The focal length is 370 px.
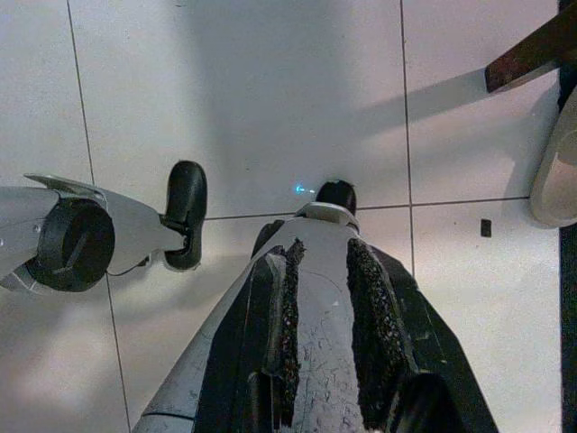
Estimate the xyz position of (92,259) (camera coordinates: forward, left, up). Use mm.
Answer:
(333, 180, -44)

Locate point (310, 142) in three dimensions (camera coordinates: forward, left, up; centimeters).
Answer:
(60.6, -3.6, 11.4)

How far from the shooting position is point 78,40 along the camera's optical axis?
65.2cm

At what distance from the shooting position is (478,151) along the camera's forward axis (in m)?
0.573

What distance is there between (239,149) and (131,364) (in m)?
0.472

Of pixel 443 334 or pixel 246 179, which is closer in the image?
pixel 443 334

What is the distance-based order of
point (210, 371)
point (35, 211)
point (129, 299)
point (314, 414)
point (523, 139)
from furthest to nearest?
point (129, 299)
point (523, 139)
point (35, 211)
point (314, 414)
point (210, 371)

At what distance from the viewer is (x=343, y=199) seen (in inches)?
23.20

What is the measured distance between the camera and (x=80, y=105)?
0.659m

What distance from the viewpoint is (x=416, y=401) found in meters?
0.069

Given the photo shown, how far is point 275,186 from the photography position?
0.622 metres

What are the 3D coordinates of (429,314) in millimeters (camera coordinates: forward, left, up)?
(79, -31, -22)

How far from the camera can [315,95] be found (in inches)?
23.45

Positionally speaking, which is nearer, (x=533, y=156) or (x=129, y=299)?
(x=533, y=156)

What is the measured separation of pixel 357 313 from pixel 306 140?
531 mm

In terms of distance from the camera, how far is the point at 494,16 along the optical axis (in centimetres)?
55.3

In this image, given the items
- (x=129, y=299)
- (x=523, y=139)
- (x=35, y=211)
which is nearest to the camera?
(x=35, y=211)

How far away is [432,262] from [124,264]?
0.476 metres

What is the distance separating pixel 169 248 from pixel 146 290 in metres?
0.174

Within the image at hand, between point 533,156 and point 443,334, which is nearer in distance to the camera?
point 443,334

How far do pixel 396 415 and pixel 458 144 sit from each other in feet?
1.901

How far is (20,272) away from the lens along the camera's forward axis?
30.1cm

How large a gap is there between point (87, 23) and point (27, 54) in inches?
5.03
